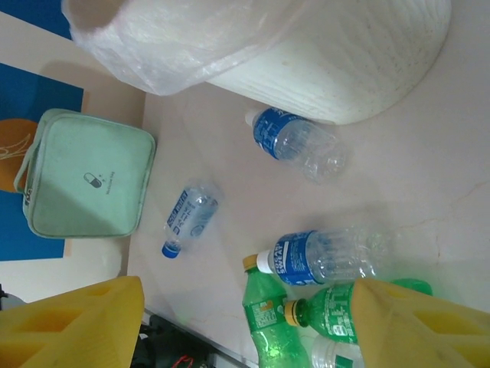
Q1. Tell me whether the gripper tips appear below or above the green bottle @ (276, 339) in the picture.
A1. In the picture, the gripper tips are above the green bottle @ (276, 339).

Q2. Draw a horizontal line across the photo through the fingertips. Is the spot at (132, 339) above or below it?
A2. The spot at (132, 339) appears below the fingertips in the photo.

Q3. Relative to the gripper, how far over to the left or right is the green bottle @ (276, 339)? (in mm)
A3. Just about 37 mm right.

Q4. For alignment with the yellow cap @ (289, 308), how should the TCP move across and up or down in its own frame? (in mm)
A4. Go 53 mm right and 225 mm down.

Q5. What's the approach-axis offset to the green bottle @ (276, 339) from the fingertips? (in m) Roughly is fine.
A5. 0.17 m.

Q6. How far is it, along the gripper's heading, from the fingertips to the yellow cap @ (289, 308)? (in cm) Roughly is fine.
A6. The yellow cap @ (289, 308): 19 cm.

